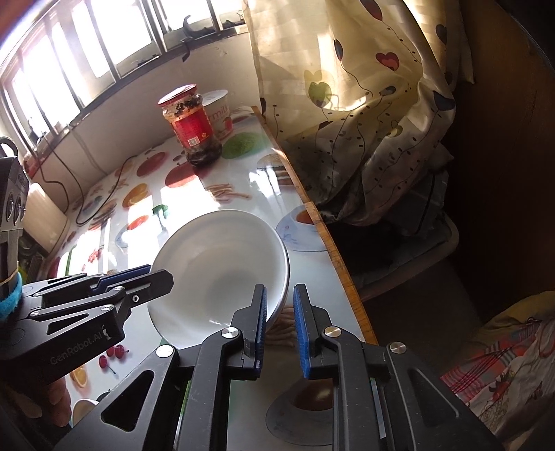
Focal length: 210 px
Of the spot at (345, 348) and the spot at (402, 138), the shallower in depth is the spot at (345, 348).
The direct distance between the spot at (164, 325) and the spot at (345, 348) works out to 0.125m.
In this image, the depth of the spot at (164, 325) is roughly 0.129m.
Between the spot at (428, 317) and the spot at (163, 91), the lens is nearest to the spot at (163, 91).
